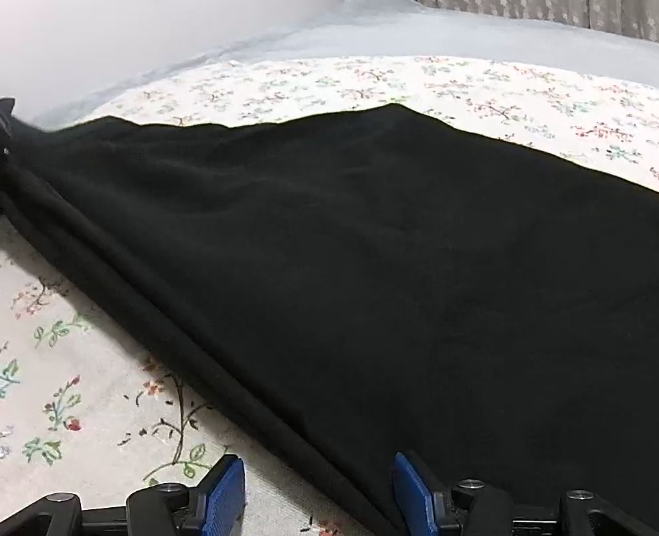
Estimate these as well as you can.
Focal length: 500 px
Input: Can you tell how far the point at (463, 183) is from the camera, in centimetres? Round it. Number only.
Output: 27
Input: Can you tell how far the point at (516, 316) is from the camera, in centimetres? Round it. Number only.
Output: 19
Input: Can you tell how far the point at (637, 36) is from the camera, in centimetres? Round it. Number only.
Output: 181
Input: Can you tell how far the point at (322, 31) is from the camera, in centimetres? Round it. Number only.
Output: 104
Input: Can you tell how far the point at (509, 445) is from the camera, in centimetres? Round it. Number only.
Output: 14
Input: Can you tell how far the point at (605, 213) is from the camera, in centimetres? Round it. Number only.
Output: 23
